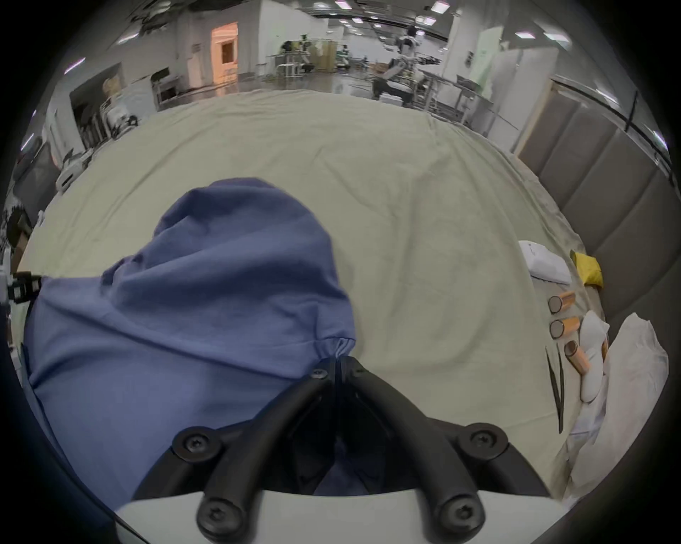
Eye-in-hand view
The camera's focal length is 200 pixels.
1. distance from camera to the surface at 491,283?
6.1 inches
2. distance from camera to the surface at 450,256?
6.4 inches
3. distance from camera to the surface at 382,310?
5.2 inches
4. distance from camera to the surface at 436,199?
8.1 inches
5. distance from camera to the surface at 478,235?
7.3 inches
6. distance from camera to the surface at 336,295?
5.0 inches
